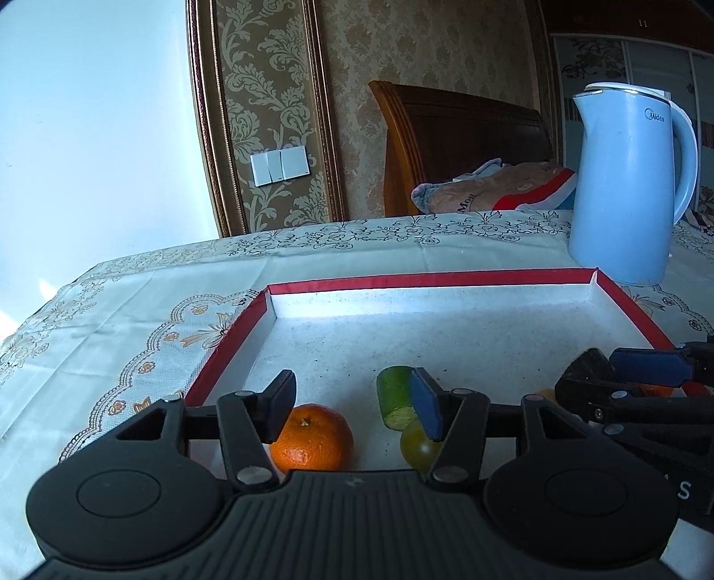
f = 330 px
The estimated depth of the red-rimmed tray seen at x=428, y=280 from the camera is 0.281 metres.
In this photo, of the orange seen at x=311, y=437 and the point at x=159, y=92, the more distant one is the point at x=159, y=92.
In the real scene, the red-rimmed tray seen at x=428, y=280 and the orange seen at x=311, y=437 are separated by 0.176 metres, point to point.
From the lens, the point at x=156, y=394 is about 0.227 metres away.
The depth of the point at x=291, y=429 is 0.152 metres.
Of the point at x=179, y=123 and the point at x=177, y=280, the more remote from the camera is the point at x=179, y=123.
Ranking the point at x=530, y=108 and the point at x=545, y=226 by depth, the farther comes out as the point at x=530, y=108.
